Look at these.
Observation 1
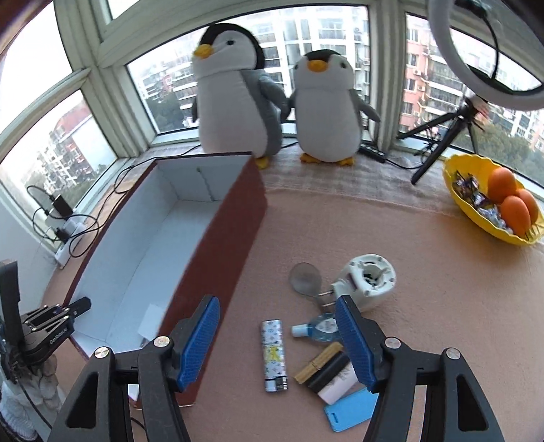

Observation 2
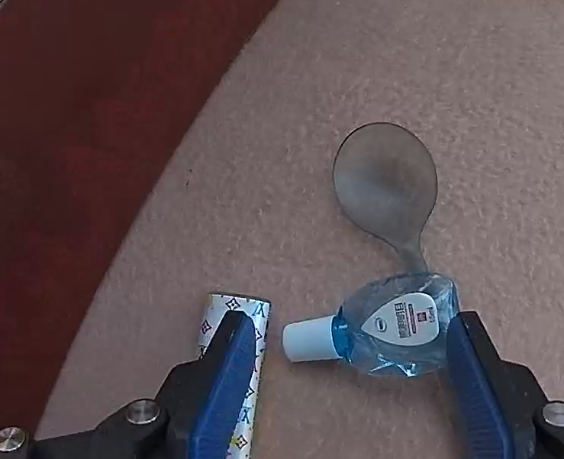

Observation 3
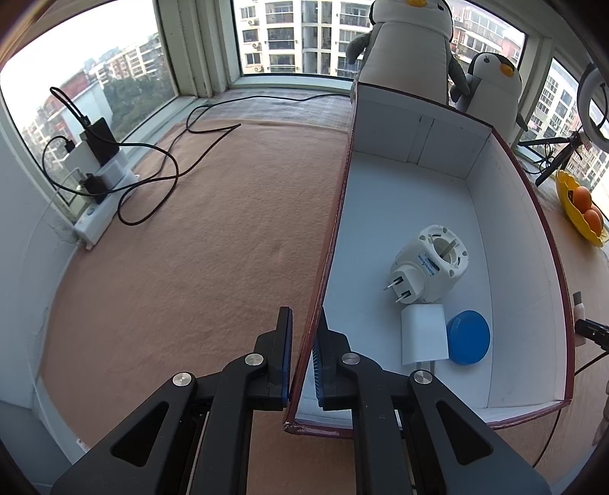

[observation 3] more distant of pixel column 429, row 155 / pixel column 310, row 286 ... Pixel column 429, row 155
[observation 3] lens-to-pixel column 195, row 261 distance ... 21.5 cm
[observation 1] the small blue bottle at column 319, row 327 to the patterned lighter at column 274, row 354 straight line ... 5.6 cm
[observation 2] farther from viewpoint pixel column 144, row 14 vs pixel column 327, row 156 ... Pixel column 327, row 156
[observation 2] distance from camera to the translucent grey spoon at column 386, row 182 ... 16.5 cm
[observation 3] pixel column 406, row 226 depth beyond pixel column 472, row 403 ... 9.5 cm
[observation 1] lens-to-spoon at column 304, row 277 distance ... 25.5 cm
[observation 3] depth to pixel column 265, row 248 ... 22.1 cm
